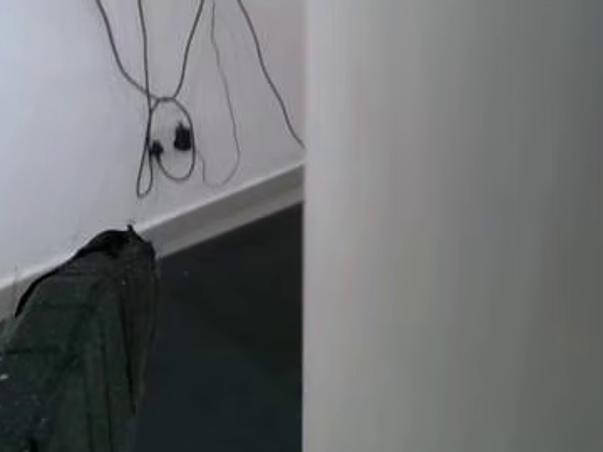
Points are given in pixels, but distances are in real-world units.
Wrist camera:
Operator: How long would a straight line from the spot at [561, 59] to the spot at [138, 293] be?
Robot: 0.065 m or so.
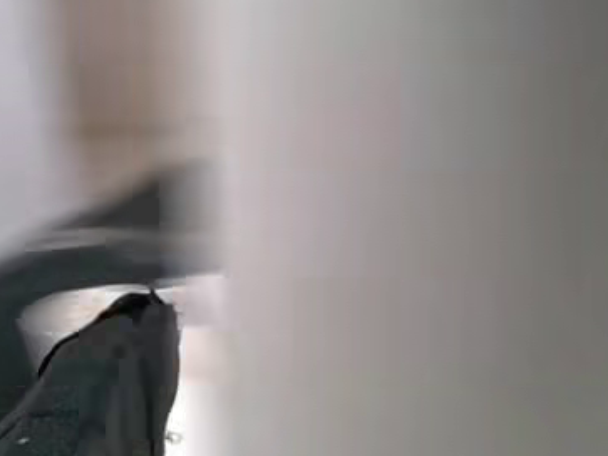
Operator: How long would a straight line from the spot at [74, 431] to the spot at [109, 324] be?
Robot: 0.023 m or so.
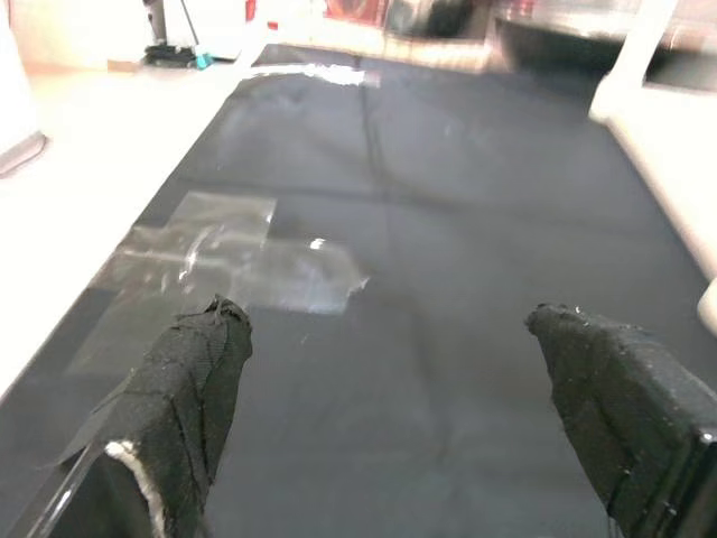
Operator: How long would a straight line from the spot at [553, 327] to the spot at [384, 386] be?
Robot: 0.124 m or so.
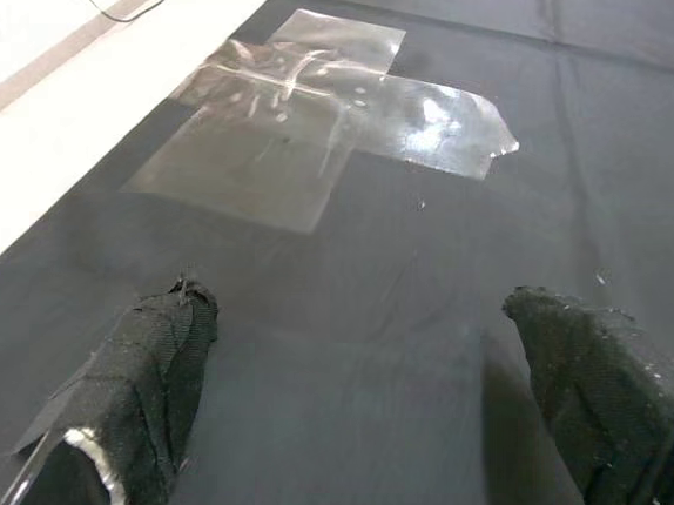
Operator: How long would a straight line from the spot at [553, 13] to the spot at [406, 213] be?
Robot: 0.216 m or so.
